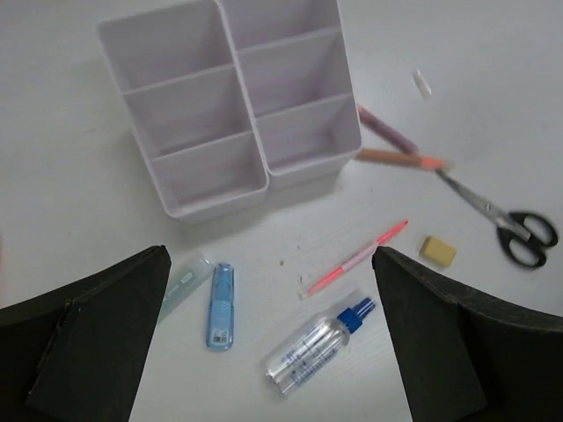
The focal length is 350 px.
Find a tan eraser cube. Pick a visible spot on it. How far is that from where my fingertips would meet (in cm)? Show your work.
Where the fingertips would meet: pixel (270, 253), depth ≈ 14.9 cm
Tan eraser cube: pixel (435, 250), depth ≈ 37.2 cm
Ahead = object depth − fingertip depth = 37.2 − 14.9 = 22.3 cm
Right of the fingertips ≈ 17.0 cm
Down from the fingertips ≈ 2.1 cm
Distance = √(ahead² + right² + down²) = √(22.3² + 17.0² + 2.1²) = 28.1 cm
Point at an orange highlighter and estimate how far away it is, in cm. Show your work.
Position in the image: (396, 230)
Opposite edges: (301, 297), (408, 223)
Size in the image = √((408 − 301)² + (297 − 223)²) = 130 px
True size ≈ 14.5 cm
Distance = focal length × true size / size in the image = 350 × 14.5 / 130 = 39.0 cm
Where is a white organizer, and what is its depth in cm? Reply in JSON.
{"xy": [235, 87], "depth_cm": 30.2}
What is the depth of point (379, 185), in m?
0.389
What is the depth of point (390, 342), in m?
0.365
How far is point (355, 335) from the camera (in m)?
0.363
